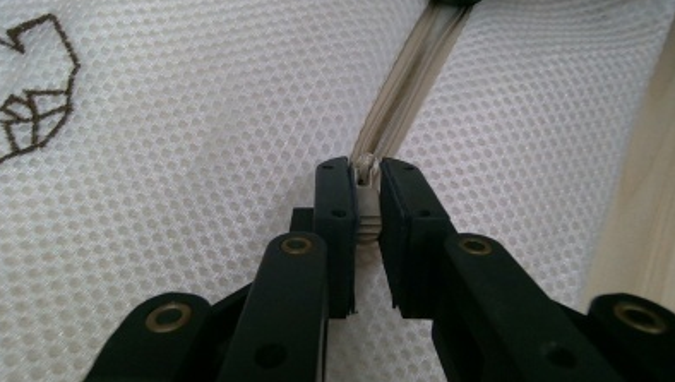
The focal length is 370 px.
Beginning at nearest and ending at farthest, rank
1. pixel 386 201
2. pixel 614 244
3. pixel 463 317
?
pixel 463 317
pixel 386 201
pixel 614 244

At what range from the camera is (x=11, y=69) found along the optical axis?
0.386 ft

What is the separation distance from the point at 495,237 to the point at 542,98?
0.188 ft

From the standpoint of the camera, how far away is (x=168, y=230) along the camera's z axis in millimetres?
112

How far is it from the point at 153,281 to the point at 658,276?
0.17 m

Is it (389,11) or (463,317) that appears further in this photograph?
(389,11)

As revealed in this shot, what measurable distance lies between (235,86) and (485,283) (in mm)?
102

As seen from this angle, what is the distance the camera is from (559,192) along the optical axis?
0.13 m

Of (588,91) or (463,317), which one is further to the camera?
(588,91)

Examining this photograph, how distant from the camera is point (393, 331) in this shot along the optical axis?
11.3cm

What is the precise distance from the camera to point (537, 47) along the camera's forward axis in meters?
0.15

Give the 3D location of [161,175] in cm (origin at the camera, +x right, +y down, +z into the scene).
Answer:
(-5.5, -0.5, 11.6)

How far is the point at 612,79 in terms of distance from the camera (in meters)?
0.15

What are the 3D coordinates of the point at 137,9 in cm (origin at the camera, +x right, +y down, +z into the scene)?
(-7.0, -6.4, 12.9)

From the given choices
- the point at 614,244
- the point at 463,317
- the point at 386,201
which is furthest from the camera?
the point at 614,244

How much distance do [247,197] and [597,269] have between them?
0.401 ft

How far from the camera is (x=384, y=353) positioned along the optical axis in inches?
4.37

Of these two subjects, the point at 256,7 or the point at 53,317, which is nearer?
the point at 53,317

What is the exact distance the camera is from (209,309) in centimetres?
6.2

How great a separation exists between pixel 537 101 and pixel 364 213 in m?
0.09

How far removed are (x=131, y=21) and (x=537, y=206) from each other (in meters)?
0.16

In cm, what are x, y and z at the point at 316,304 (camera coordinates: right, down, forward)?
(-0.3, 1.8, 5.9)

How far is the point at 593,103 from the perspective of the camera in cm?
14.3
